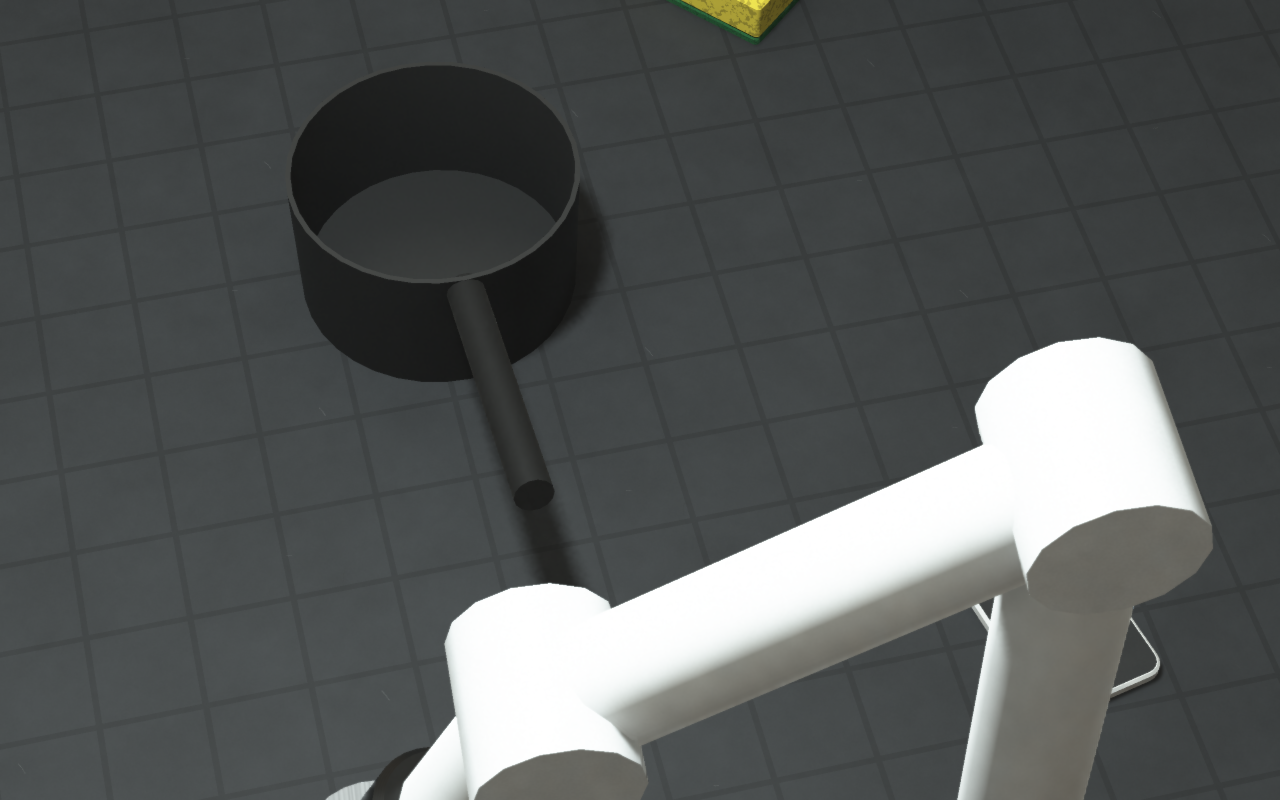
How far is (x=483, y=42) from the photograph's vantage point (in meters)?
1.799

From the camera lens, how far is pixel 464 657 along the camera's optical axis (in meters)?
0.920

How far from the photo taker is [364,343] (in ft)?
5.315

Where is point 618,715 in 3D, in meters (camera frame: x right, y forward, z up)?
(-0.007, 0.896, -0.101)

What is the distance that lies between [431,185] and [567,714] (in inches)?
34.09

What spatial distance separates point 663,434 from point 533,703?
2.382ft

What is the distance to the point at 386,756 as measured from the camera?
148.5 centimetres

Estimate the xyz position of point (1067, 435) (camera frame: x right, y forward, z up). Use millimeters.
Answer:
(129, 838, -11)

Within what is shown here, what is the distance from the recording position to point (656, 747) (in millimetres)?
1491

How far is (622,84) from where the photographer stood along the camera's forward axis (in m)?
1.779

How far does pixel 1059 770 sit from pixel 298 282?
817 millimetres

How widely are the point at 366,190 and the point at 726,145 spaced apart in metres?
0.227

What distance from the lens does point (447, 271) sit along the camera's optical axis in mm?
1679

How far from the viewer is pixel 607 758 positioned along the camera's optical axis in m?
0.893

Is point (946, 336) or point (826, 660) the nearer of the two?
point (826, 660)

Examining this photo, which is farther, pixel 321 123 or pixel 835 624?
pixel 321 123

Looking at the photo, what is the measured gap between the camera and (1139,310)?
1.676 metres

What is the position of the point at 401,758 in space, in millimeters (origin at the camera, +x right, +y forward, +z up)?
(-84, 978, -126)

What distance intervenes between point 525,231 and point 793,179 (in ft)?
0.565

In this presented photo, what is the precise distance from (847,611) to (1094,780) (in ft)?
2.150
